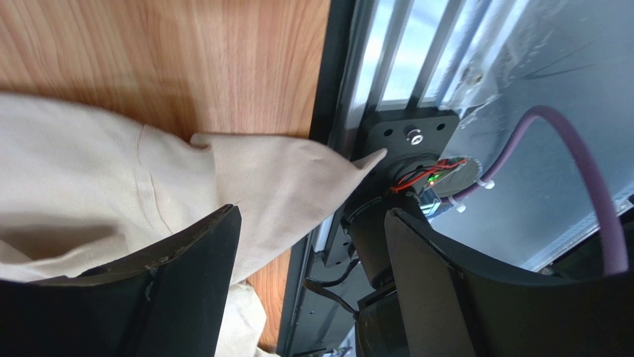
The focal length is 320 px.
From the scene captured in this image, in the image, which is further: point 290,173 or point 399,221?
point 290,173

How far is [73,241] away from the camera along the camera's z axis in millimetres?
208

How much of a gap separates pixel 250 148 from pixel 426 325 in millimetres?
138

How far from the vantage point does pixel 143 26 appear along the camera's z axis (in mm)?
129

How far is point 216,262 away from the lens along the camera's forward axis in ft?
0.385

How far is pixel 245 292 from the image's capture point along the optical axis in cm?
33.4

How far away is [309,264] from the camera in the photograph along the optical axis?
345mm

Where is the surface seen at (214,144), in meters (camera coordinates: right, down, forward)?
(-0.057, -0.019, 0.183)

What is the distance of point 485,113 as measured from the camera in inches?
8.98

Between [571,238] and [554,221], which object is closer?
[554,221]

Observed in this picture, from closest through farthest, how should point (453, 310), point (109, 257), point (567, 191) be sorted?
point (453, 310), point (109, 257), point (567, 191)

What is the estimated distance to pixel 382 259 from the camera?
0.224 m

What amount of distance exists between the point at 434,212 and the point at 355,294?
186mm

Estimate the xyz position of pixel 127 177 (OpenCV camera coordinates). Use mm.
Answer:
(-108, 0, 185)

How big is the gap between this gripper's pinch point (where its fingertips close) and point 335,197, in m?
0.066

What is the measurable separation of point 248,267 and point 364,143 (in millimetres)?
143

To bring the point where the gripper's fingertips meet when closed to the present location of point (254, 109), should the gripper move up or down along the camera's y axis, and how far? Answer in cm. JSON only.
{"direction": "up", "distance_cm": 5.5}

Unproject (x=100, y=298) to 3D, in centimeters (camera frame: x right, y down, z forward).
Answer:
(-3.7, 2.1, 5.5)

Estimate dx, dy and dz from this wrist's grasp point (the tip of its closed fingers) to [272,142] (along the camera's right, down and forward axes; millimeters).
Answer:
(-24, -39, 47)

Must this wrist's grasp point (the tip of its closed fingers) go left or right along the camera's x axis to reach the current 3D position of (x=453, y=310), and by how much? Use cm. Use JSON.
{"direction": "right", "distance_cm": 3.5}

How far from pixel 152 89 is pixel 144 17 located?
0.109 ft

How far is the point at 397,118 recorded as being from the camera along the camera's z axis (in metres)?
0.204

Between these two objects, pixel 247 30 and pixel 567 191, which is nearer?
pixel 247 30

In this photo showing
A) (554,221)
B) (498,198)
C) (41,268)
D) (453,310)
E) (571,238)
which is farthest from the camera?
(571,238)

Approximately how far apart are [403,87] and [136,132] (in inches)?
5.79

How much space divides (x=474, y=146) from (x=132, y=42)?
0.243m

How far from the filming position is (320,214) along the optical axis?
0.225 meters
